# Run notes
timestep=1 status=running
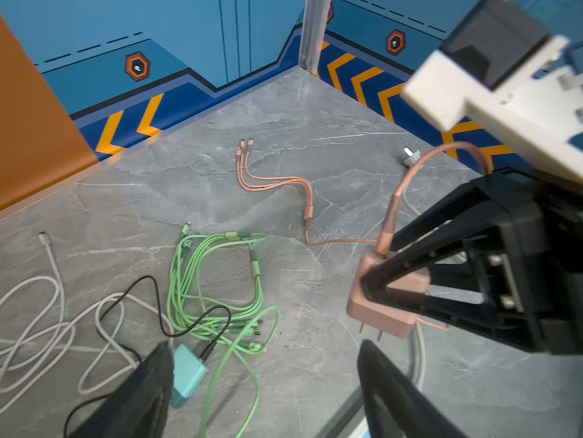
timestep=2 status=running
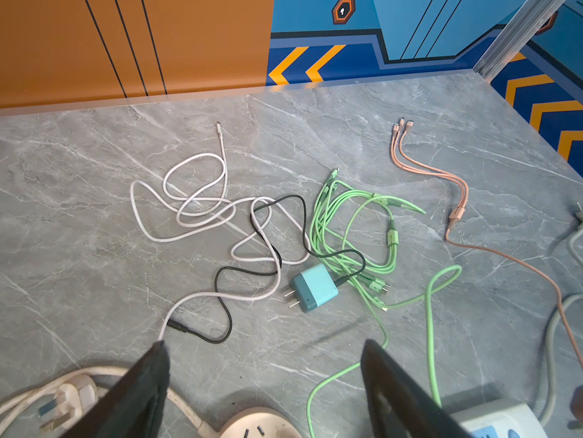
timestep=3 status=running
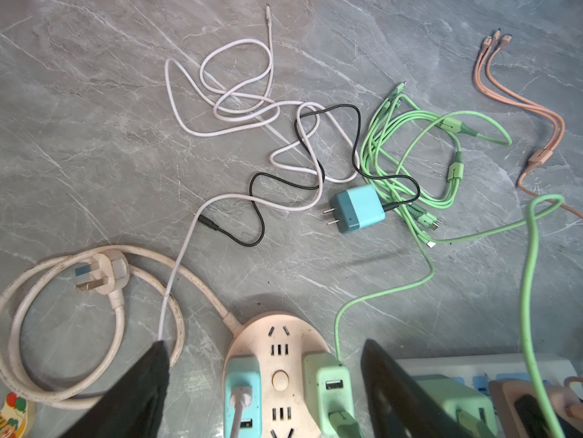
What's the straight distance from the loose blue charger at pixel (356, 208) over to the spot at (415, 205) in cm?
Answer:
8.8 centimeters.
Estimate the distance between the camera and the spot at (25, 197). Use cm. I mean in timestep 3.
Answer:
22.9 centimeters.
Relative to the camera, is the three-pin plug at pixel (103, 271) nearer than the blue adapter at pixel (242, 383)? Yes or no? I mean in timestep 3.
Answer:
No.
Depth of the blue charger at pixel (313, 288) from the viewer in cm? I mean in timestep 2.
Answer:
29.5 centimeters.
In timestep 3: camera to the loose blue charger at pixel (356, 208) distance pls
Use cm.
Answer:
26.7 centimeters.
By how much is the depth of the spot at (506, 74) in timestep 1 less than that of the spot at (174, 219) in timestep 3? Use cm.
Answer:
14.2 centimeters.
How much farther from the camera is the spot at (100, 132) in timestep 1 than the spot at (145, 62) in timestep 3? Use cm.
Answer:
12.5 centimeters.
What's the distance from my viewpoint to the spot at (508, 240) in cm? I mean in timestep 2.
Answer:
42.4 centimeters.
